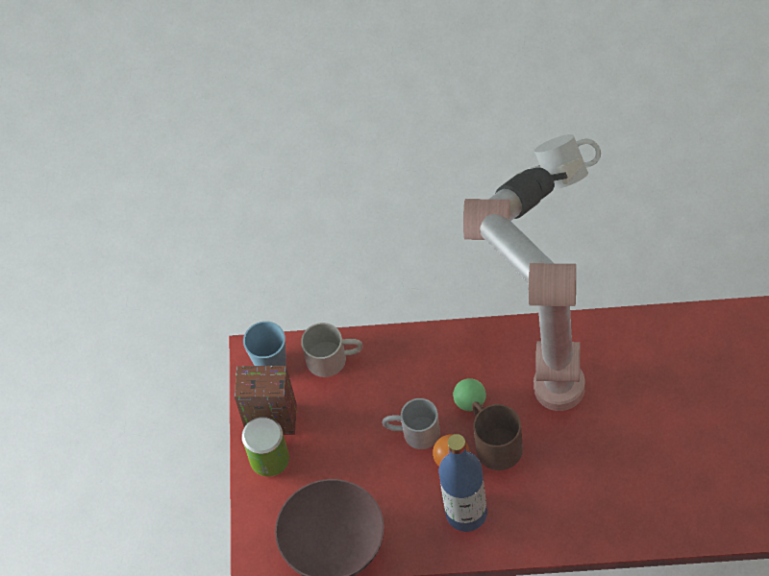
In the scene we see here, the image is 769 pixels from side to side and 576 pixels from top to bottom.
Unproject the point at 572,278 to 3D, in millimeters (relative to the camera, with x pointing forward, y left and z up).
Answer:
(4104, -317, 15)

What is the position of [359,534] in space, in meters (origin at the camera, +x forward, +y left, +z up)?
(4.434, 0.045, -0.449)

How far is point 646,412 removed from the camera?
4.510 meters

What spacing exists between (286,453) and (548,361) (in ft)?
1.692

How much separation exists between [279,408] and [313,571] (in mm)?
305

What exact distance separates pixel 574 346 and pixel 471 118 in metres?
1.491

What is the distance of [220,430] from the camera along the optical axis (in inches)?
215.60

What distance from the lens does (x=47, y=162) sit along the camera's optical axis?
586.6 centimetres

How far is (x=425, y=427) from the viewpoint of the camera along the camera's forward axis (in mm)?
4530

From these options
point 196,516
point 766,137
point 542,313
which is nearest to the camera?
point 542,313

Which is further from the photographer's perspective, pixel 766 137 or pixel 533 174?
pixel 766 137

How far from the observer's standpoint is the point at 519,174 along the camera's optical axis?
172.45 inches

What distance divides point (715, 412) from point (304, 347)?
77.6cm

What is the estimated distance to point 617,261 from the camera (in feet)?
18.362

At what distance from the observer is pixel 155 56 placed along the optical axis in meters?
5.990

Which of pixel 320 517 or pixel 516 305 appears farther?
pixel 516 305

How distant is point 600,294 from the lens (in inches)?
218.88
